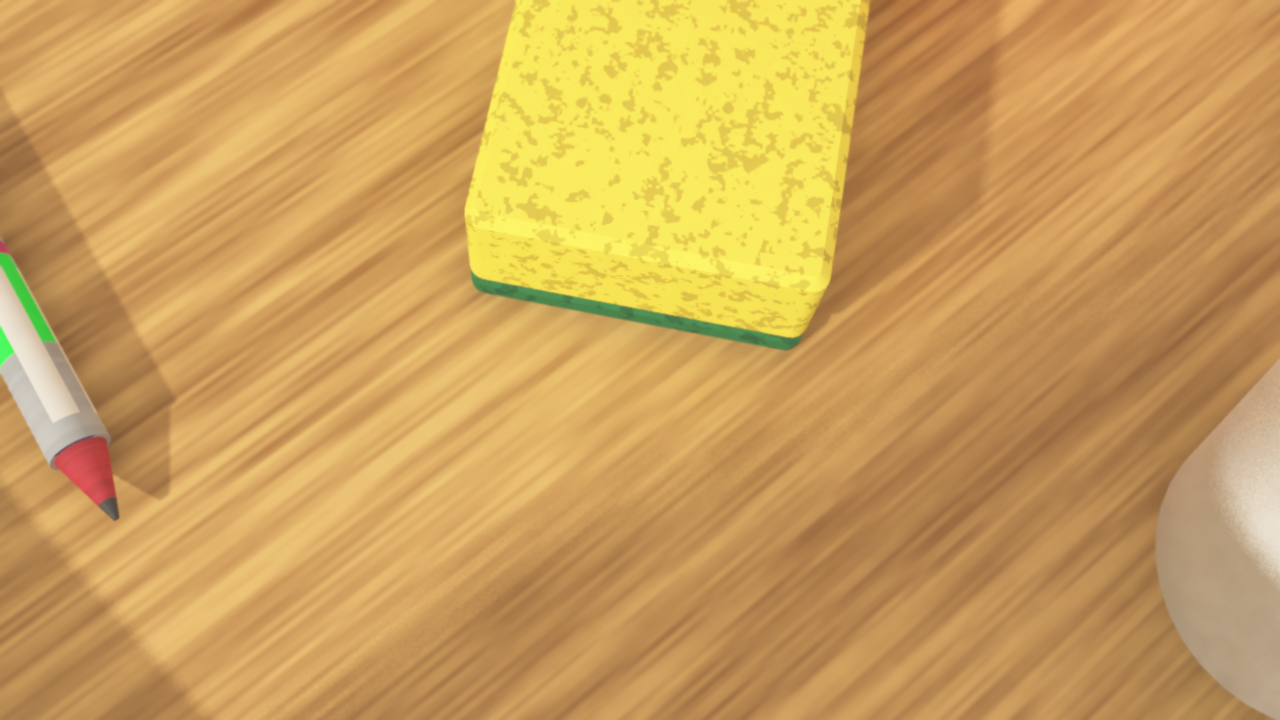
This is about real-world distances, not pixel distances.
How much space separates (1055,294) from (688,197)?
8.2cm

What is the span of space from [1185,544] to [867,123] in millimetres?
103

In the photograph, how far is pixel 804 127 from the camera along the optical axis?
0.252 meters

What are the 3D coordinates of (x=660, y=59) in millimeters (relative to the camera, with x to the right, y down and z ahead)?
(4, -54, 254)

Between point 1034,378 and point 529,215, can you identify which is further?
point 1034,378

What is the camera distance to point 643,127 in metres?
0.249

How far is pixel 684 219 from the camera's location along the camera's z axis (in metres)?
0.244

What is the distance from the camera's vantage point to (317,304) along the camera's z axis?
268mm

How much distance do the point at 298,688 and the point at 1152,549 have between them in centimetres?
15.6

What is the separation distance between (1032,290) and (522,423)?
0.338 feet

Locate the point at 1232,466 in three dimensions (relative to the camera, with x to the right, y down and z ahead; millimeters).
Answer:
(93, 17, 225)

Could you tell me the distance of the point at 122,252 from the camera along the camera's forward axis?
26.9cm

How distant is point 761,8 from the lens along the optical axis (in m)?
0.259

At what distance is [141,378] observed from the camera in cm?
26.1

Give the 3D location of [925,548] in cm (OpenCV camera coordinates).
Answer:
(5.2, 3.4, 26.0)

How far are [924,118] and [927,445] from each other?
0.228ft

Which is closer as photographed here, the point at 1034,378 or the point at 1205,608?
the point at 1205,608

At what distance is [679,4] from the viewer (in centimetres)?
25.8

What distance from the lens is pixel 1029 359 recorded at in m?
0.274

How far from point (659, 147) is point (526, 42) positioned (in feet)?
0.102
